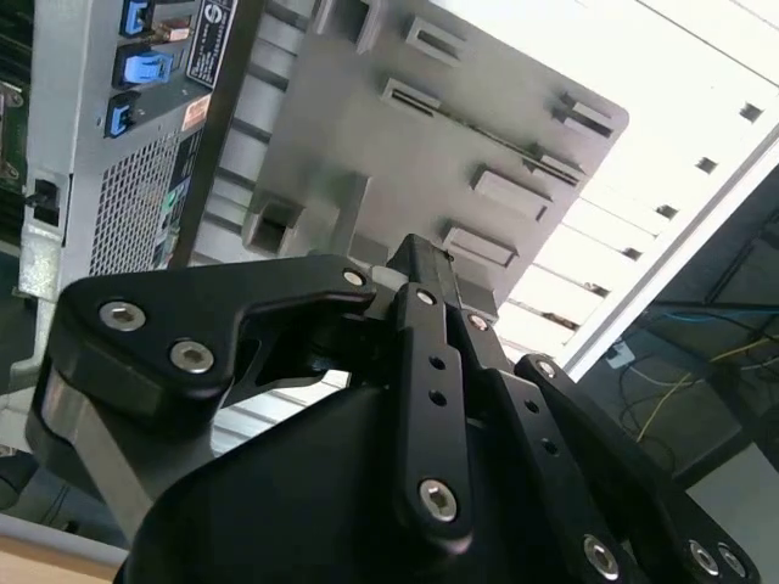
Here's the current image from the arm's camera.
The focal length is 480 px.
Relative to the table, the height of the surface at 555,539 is 29.8 cm.
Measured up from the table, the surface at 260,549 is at 30.5 cm.
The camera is 33.6 cm above the table.
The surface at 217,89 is 0.0 cm above the table.
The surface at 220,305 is 26.4 cm above the table.
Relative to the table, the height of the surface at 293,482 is 29.4 cm.
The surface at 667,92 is 0.0 cm above the table.
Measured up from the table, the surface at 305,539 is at 30.2 cm.
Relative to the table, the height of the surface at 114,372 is 28.4 cm.
